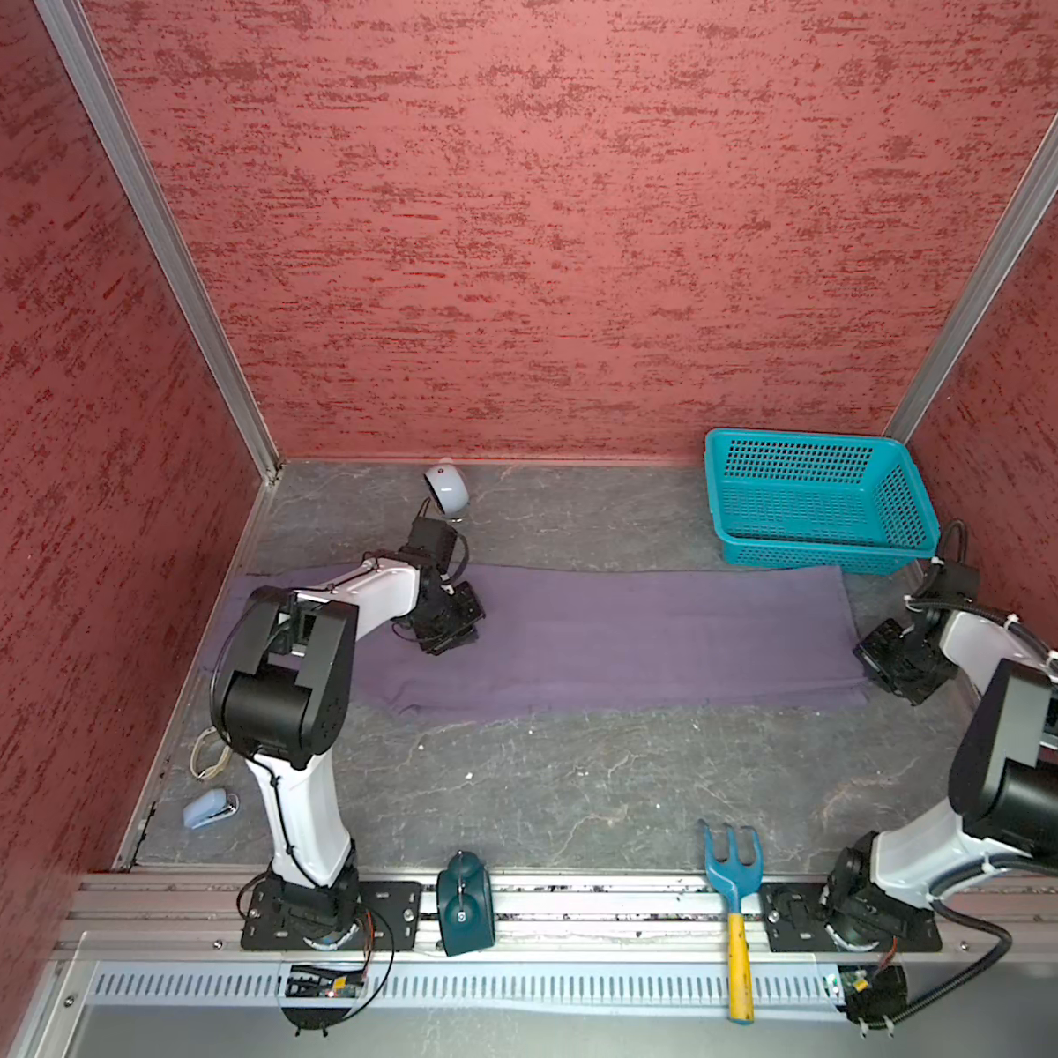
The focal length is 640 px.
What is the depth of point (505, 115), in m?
0.795
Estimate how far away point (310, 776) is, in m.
0.565
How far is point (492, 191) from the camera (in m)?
0.866
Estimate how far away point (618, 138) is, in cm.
81.8
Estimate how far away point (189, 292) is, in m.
0.966
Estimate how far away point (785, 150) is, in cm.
83.1
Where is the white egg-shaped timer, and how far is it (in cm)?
(445, 482), 109.5 cm
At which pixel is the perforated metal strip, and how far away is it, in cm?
(218, 985), 71.5 cm
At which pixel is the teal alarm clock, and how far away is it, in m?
(465, 894), 0.702 m
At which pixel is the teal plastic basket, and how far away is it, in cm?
(845, 503), 117.9 cm
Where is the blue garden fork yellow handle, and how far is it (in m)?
(736, 877), 0.765 m
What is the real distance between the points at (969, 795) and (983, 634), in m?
0.185
